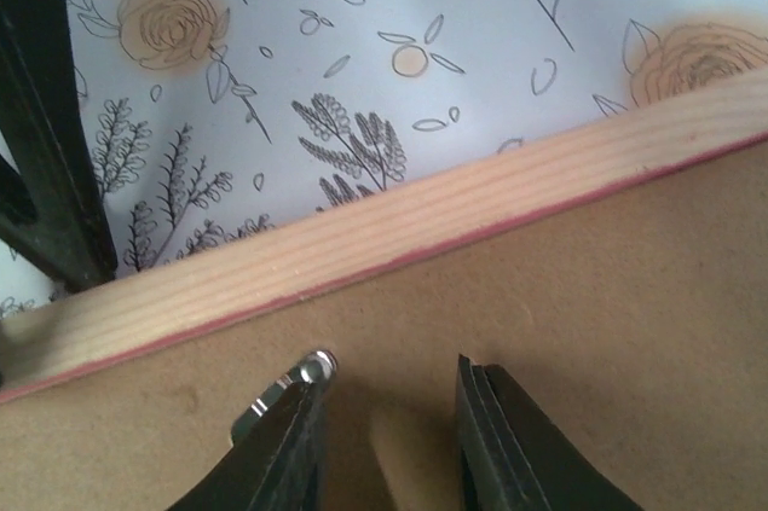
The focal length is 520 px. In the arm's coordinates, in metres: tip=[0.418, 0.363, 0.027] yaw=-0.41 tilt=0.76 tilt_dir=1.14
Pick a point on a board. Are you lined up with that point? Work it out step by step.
Board: at (630, 371)
Spot straight below the gripper: (388, 409)
Error right in the picture ≈ 0.047 m
Error up in the picture ≈ 0.006 m
Picture right, in the arm's axes = (cos(yaw), sin(yaw)) = (cos(-0.41), sin(-0.41)) = (0.917, -0.399)
Picture up, in the arm's axes = (-sin(yaw), cos(yaw)) = (0.399, 0.917)
Move = error right × picture right + error up × picture up = 0.047 × (0.917, -0.399) + 0.006 × (0.399, 0.917) = (0.045, -0.013) m
Goal = tip + move = (0.418, 0.363) + (0.045, -0.013) = (0.463, 0.350) m
Length of the move = √(0.045² + (-0.013)²) = 0.047 m
Lined up (within 0.02 m)? 0.047 ≥ 0.02, so no
